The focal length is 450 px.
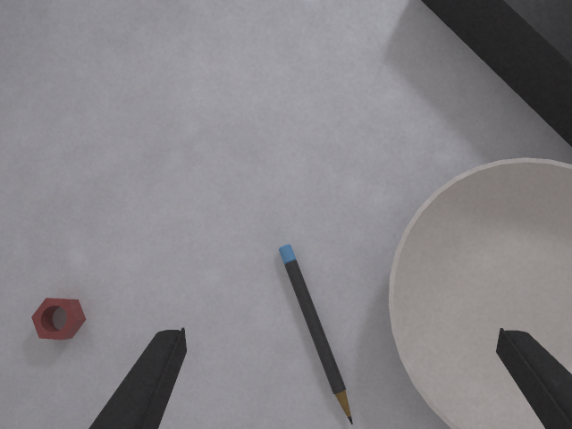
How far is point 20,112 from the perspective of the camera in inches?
13.39

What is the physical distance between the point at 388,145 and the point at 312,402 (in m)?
0.184

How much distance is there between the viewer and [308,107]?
331 millimetres

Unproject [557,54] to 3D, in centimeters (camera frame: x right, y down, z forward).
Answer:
(16.8, -9.9, 27.3)

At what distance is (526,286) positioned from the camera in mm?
296

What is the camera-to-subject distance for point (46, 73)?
0.345m

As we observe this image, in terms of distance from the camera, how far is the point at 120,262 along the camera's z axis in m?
0.316

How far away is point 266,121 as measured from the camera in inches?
13.02

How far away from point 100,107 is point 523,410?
354mm

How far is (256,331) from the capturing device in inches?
11.92

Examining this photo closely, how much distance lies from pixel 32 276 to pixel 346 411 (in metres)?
0.230

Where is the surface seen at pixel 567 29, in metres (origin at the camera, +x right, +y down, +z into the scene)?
(0.175, -0.115, 0.274)

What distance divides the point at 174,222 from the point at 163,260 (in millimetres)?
28

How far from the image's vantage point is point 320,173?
0.321 meters

